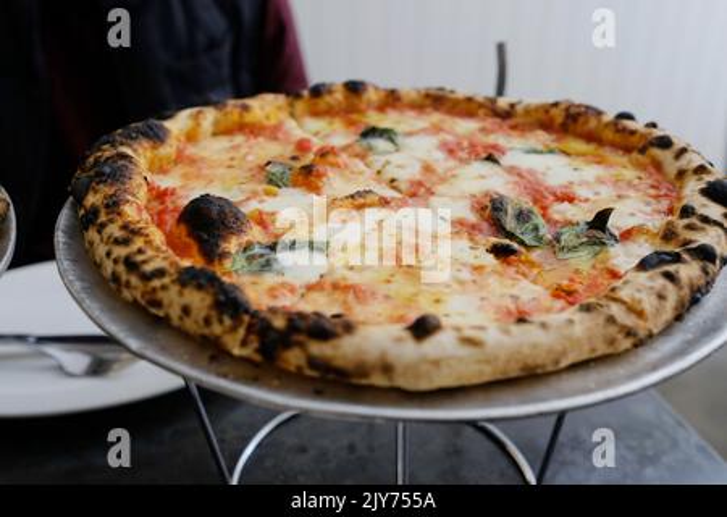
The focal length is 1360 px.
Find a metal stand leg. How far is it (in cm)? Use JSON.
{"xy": [209, 432], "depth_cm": 68.2}
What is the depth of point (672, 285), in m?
0.57
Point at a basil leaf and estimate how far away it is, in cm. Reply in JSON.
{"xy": [585, 238], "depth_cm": 63.3}
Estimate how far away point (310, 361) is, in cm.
53.6
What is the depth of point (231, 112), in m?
0.77
